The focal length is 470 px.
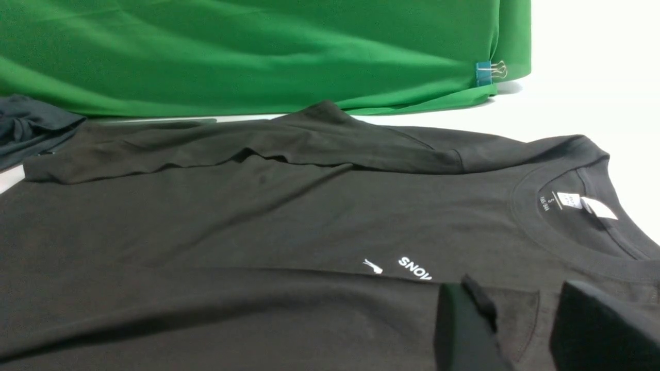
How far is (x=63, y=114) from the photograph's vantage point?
66.9 cm

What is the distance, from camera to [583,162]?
0.469 m

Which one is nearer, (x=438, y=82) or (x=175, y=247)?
(x=175, y=247)

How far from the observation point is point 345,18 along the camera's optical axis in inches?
24.52

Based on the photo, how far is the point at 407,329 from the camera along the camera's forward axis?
0.312m

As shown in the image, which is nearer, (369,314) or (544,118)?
(369,314)

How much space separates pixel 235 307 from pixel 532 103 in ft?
1.592

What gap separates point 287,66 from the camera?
662 mm

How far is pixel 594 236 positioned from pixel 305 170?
269 mm

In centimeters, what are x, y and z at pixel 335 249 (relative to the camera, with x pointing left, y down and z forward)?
(-0.5, 4.7, 38.4)

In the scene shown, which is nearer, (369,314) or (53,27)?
(369,314)

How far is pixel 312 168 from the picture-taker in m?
0.490

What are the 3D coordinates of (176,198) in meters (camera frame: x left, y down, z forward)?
(0.150, 0.005, 0.459)

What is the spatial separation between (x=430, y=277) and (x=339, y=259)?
0.072 meters

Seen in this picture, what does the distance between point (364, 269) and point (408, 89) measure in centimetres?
36.9

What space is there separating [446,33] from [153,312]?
491 mm

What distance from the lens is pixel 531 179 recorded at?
45.3cm

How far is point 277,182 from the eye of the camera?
472 mm

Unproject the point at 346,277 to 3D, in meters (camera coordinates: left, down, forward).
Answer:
(-0.013, 0.064, 0.352)

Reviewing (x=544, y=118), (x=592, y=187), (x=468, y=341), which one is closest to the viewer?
(x=468, y=341)

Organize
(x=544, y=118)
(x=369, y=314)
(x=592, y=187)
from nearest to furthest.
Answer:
(x=369, y=314) → (x=592, y=187) → (x=544, y=118)

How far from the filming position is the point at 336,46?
0.644m

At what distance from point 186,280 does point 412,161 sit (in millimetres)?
264
